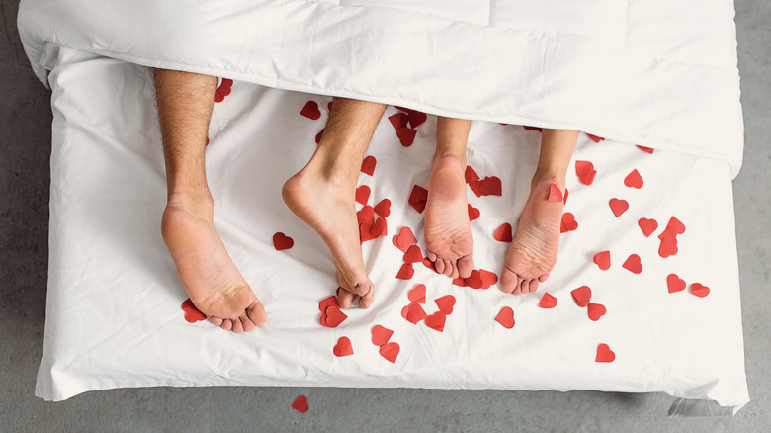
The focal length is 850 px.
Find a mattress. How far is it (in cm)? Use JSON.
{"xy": [293, 282], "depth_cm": 166.1}
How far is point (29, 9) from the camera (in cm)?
164.0
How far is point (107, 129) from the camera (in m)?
1.676
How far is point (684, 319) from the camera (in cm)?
168.1
